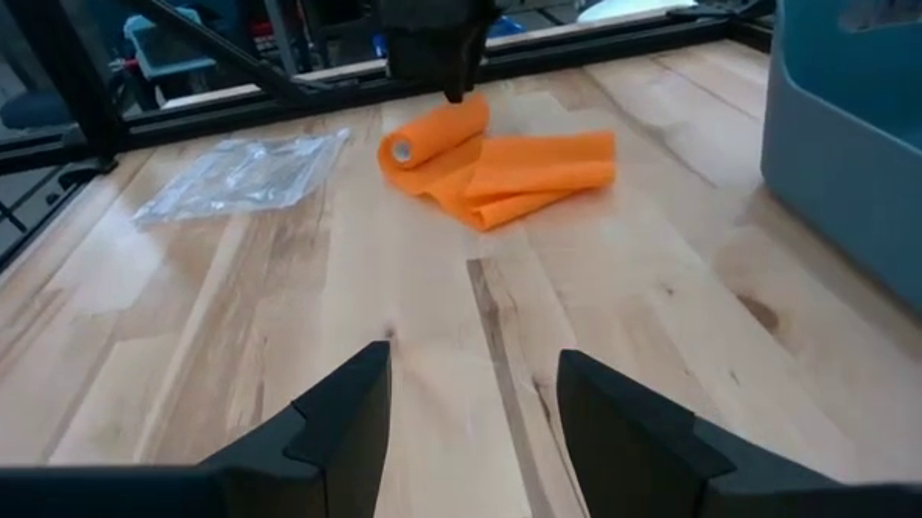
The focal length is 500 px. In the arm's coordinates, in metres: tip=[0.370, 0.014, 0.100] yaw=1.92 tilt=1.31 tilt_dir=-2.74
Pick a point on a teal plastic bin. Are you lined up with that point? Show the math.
Teal plastic bin: pixel (841, 159)
Where the gripper would land if lowered vertically: below the picture
Gap right in the picture ≈ 0.186 m
Gap up in the picture ≈ 0.157 m
Picture right, in the arm's axes = (cos(yaw), sin(yaw)) = (cos(1.92), sin(1.92)) = (-0.342, 0.940)
Picture up, in the arm's axes = (-sin(yaw), cos(yaw)) = (-0.940, -0.342)
Move = gap right * picture right + gap up * picture up = 0.186 * (-0.342, 0.940) + 0.157 * (-0.940, -0.342) = (-0.211, 0.121) m
New position = tip + move = (0.370, 0.014) + (-0.211, 0.121) = (0.159, 0.135) m
Distance to move = sqrt((-0.211)^2 + 0.121^2) = 0.243 m
Lined up (within 0.02 m)? 0.243 >= 0.02, so no
